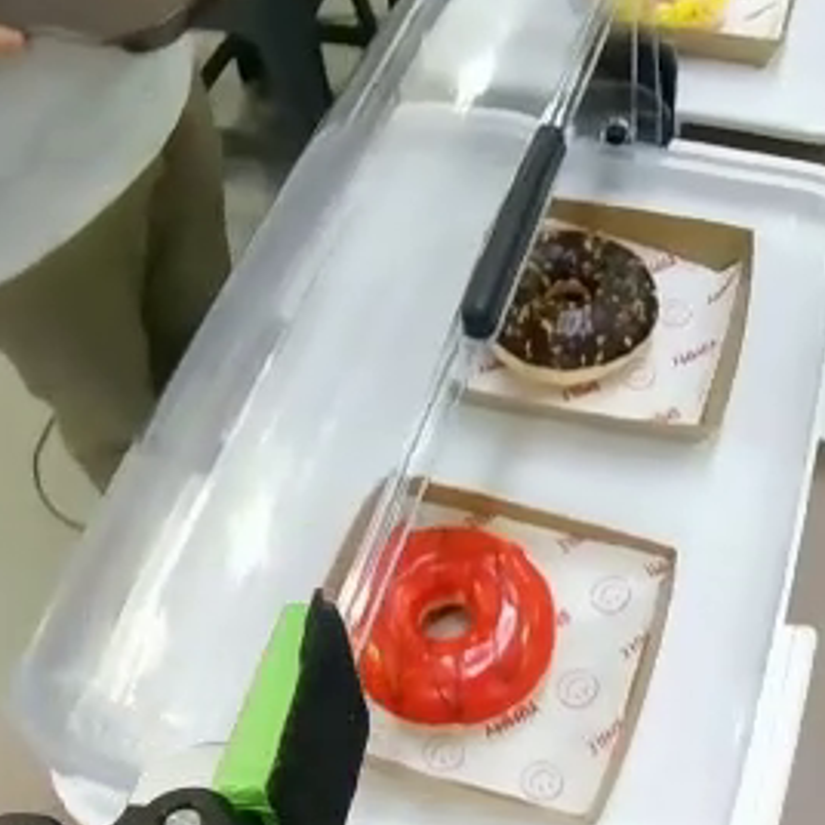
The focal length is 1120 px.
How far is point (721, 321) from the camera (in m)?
0.594
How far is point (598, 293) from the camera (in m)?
0.578
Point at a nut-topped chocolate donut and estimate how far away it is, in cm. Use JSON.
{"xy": [580, 318], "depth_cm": 56.9}
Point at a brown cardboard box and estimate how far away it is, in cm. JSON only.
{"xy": [703, 241], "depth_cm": 61.7}
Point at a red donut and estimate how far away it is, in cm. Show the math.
Position in the image: (438, 678)
Edges: (382, 602), (550, 662)
Size in pixels = sqrt((550 - 382)^2 + (662 - 602)^2) = 178 px
Real size: about 7.6 cm
Depth = focal length * real size / size in pixels = 1120 * 7.6 / 178 = 47.8 cm
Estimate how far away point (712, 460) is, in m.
0.541
